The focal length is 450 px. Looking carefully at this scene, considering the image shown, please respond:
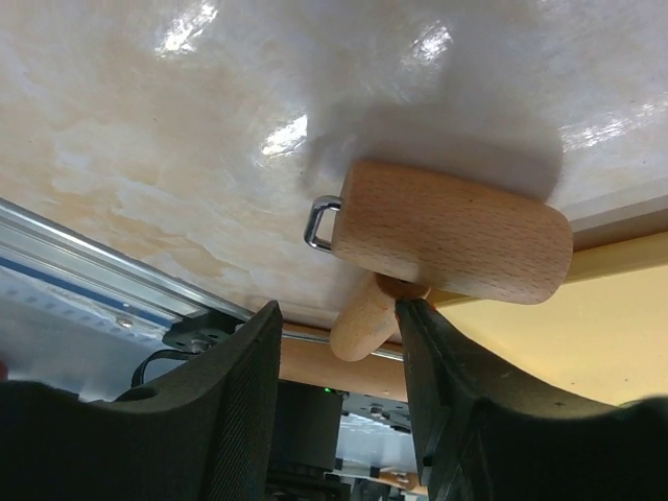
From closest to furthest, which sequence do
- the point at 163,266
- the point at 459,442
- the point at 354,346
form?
the point at 459,442, the point at 354,346, the point at 163,266

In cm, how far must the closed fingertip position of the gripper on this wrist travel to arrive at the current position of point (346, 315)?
3.5

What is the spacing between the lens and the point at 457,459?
0.075 metres

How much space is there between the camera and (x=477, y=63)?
93 mm

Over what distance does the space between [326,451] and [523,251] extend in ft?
0.763

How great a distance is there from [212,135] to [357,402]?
29.0 centimetres

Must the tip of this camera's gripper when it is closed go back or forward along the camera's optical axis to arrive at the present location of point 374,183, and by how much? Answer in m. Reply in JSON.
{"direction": "back", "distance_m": 0.035}

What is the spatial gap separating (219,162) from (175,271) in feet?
0.326

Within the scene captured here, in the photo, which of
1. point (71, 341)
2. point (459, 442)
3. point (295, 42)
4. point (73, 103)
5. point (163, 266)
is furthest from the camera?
point (71, 341)

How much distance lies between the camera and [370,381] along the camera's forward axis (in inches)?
10.06

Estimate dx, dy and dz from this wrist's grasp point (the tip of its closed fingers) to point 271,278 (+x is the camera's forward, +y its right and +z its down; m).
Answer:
(0.058, -0.033, -0.007)

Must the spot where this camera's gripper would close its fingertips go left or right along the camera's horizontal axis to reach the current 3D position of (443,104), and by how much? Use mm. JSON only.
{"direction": "right", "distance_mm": 21}

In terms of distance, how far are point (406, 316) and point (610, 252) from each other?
68mm

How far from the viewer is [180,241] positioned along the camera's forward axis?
0.623ft

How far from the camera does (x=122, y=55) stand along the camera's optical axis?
107 mm

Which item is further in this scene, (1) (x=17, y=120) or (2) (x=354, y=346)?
(2) (x=354, y=346)

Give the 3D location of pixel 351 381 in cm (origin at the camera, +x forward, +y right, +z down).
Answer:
(25.8, 1.0, 7.5)

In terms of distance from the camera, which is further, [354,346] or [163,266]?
[163,266]

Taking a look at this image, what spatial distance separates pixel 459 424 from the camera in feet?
0.244

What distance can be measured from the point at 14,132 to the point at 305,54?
0.335 feet

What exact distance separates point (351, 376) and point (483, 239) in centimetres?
16.3

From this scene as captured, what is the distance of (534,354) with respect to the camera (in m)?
0.232

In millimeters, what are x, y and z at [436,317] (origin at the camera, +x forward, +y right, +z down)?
(127, 29, 19)

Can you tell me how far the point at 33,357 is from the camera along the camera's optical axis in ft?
1.453

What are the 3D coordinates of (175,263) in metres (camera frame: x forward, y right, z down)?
(0.211, -0.073, 0.006)

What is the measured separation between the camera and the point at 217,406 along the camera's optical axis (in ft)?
0.226

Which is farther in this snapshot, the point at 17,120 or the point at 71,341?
the point at 71,341
